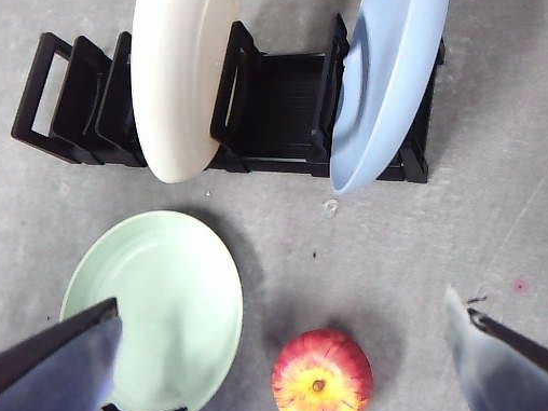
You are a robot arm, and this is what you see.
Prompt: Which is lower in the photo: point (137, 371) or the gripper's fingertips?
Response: point (137, 371)

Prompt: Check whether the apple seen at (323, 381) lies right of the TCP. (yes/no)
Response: yes

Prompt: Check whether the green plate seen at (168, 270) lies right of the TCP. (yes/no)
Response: no

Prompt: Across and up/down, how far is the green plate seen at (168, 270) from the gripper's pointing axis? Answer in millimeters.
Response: left: 113 millimeters / down: 145 millimeters

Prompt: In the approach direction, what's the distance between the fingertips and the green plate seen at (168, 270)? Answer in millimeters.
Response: 304 millimeters

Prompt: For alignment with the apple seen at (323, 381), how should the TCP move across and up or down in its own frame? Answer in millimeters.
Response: right: 25 millimeters / down: 148 millimeters

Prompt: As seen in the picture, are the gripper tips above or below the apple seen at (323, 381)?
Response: above

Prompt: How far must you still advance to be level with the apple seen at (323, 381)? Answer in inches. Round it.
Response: 6 inches

